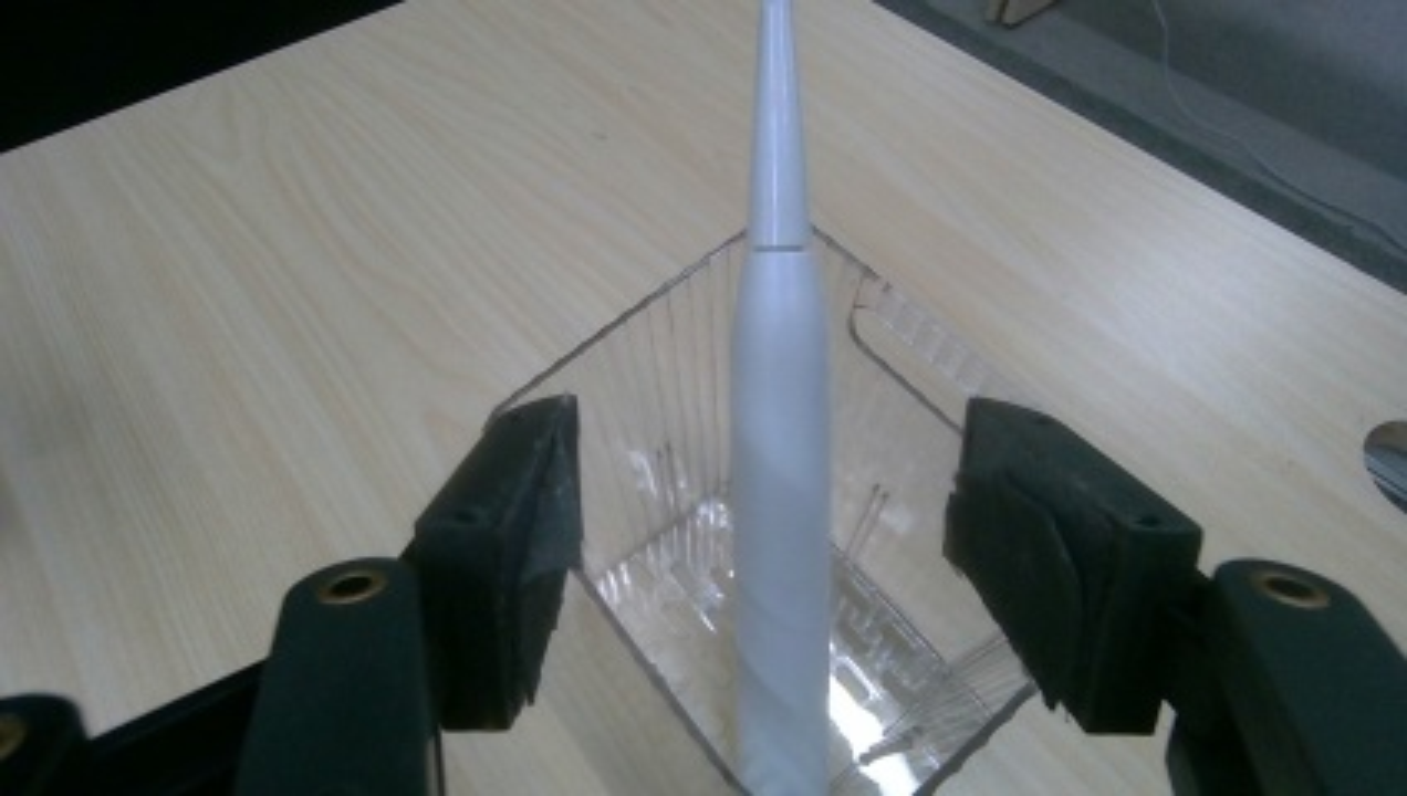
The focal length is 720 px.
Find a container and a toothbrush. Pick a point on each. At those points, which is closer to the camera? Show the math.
Container: at (642, 376), depth ≈ 18.4 cm
Toothbrush: at (781, 412), depth ≈ 16.2 cm
Compare the depths: 16.2 < 18.4
Closer to the camera: toothbrush
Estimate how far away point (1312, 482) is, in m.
0.264
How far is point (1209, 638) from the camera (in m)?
0.066
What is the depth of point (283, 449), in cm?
27.2
